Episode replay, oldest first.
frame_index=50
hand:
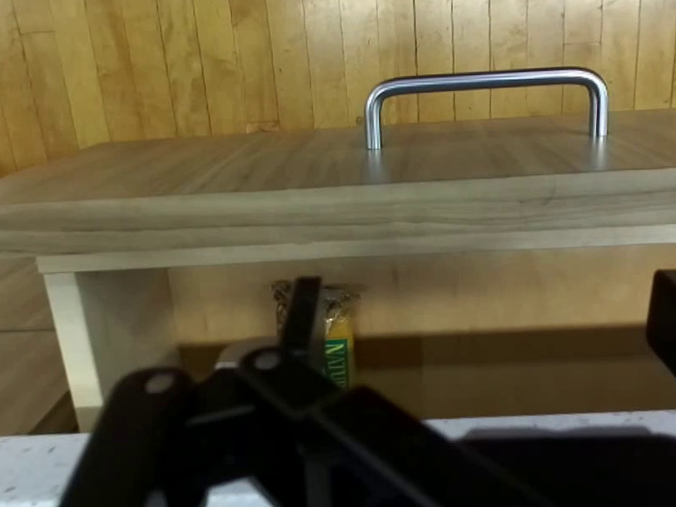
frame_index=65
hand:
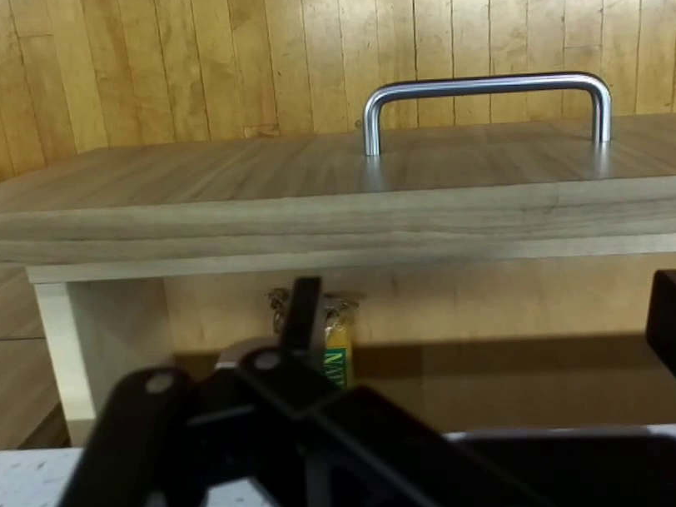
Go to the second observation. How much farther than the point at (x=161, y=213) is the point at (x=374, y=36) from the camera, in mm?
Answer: Around 790 mm
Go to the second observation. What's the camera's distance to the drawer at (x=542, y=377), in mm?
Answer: Around 323 mm
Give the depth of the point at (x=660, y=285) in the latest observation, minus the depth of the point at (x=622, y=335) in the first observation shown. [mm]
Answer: -165 mm
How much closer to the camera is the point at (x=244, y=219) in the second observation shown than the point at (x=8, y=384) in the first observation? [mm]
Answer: 140 mm
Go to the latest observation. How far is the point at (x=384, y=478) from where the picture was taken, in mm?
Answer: Around 82 mm
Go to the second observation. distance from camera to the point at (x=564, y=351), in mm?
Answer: Around 317 mm
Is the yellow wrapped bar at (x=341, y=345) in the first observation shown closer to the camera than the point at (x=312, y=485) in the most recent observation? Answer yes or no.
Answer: No
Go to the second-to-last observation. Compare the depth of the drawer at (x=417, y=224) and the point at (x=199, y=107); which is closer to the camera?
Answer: The drawer at (x=417, y=224)
